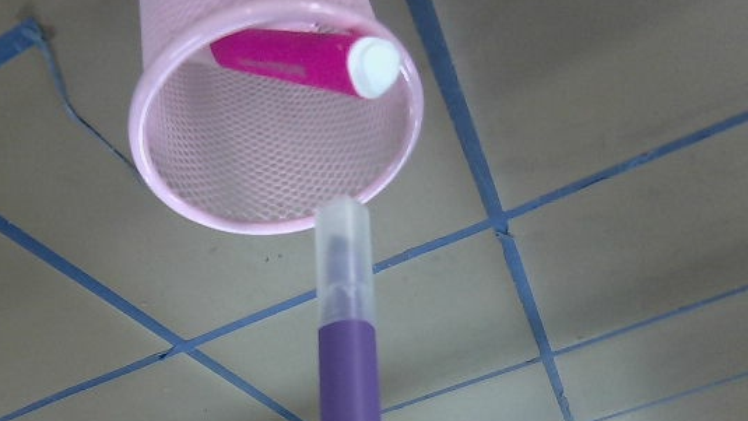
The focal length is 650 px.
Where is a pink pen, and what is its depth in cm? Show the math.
Position in the image: (351, 65)
Edges: (299, 83), (310, 32)
Size in the image = √((310 - 299)² + (83 - 32)²) = 52 px
Real size ≈ 1.4 cm
Depth = focal length · real size / size in the image = 650 · 1.4 / 52 = 17.5 cm
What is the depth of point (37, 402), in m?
0.514
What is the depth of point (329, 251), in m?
0.176
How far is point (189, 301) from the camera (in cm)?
43.4
